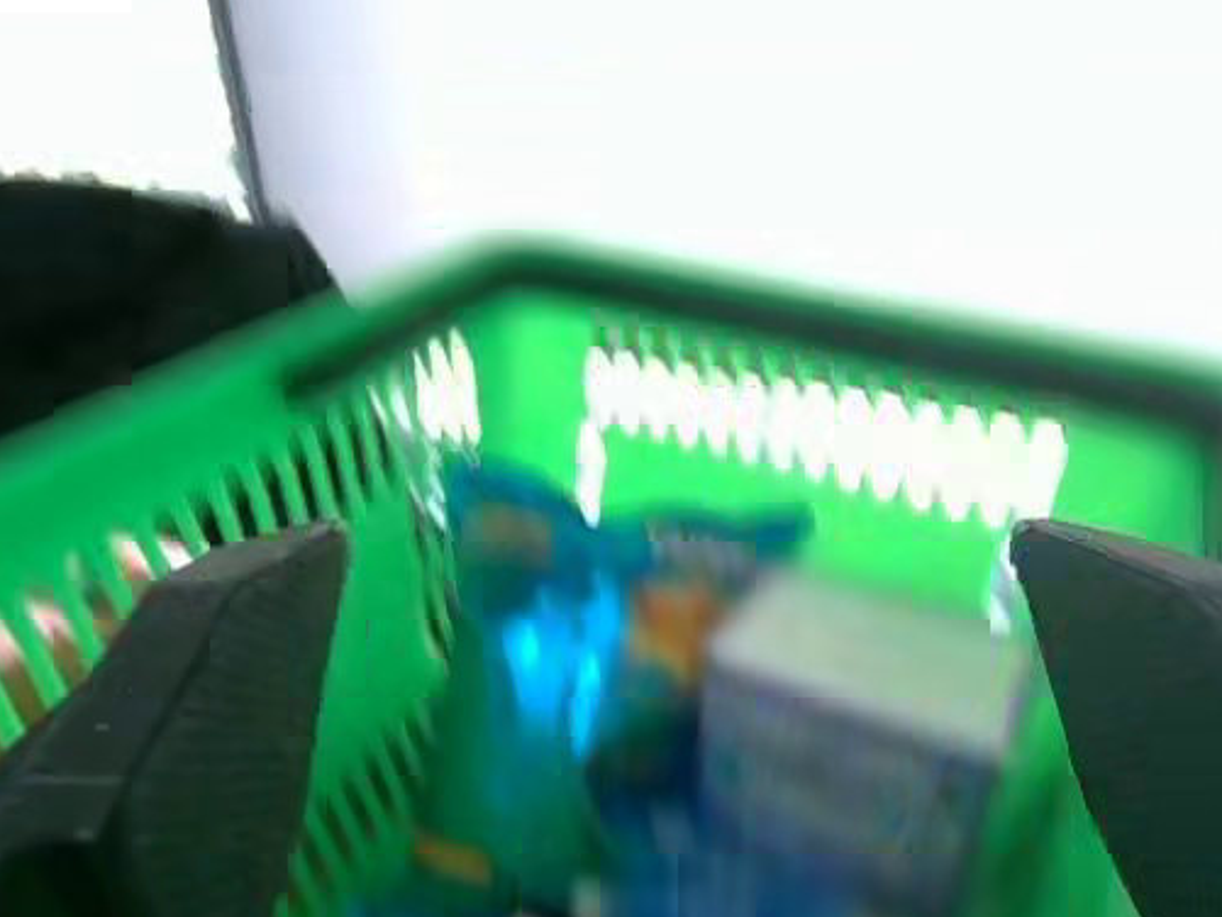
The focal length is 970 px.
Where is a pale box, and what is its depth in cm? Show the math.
Pixel: (854, 735)
Edge pixels: (704, 685), (995, 790)
Apparent size = √((995 − 704)² + (790 − 685)²) = 309 px
Real size ≈ 7.4 cm
Depth = focal length × real size ÷ apparent size = 970 × 7.4 ÷ 309 = 23.2 cm
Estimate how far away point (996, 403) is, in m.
0.306
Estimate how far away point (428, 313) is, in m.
0.345
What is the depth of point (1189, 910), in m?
0.073
